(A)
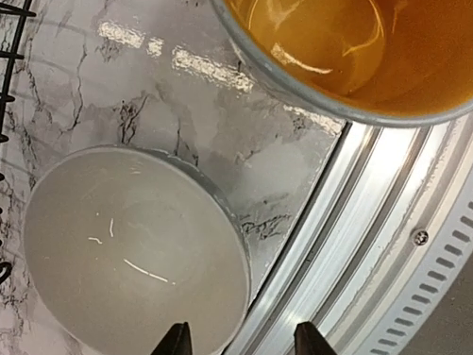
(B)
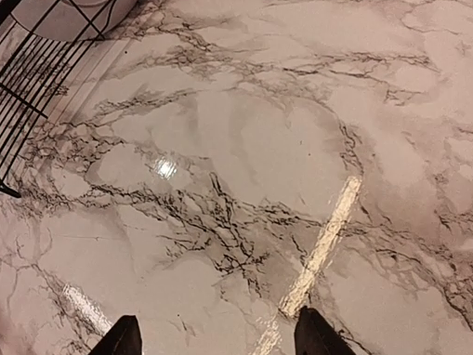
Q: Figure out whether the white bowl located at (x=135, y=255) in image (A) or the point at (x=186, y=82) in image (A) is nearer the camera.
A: The point at (x=186, y=82) in image (A), by the look of it.
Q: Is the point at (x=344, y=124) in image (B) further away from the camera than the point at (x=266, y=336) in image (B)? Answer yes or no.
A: yes
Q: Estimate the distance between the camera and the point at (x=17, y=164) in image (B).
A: It's about 13.8 inches away.
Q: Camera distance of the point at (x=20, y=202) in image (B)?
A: I'd say 12.5 inches.
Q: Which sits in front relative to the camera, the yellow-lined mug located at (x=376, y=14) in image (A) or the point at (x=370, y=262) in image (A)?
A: The yellow-lined mug located at (x=376, y=14) in image (A) is nearer.
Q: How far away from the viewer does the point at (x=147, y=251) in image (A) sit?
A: It's about 7.9 inches away.
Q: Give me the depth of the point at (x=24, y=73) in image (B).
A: It's about 17.8 inches away.
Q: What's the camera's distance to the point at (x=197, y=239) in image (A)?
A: Its depth is about 7.6 inches.
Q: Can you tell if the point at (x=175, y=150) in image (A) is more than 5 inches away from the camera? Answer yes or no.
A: yes
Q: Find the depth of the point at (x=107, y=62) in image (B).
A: 14.1 inches or so.
